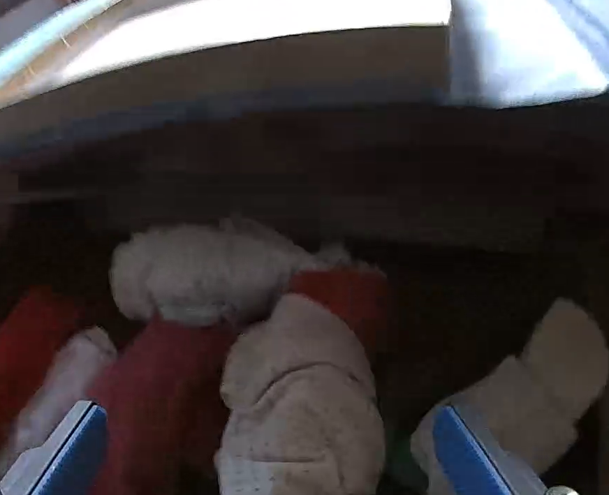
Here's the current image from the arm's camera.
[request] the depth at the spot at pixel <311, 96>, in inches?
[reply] 6.5 in
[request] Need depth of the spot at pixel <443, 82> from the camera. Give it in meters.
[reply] 0.149 m
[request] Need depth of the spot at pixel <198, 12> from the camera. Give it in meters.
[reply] 0.311 m
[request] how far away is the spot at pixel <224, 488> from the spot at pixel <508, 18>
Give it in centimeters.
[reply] 27.0 cm
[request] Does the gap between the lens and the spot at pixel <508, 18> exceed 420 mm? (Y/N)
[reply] N
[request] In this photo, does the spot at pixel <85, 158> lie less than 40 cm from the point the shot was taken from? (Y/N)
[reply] Y
